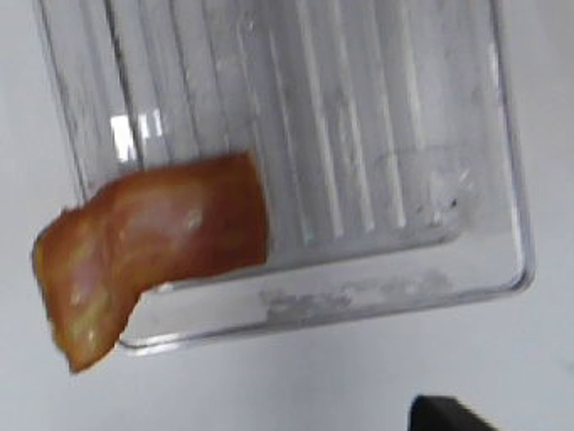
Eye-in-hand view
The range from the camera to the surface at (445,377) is 32 cm.
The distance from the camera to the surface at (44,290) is 21 cm.
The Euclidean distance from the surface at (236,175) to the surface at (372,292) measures 7 cm.
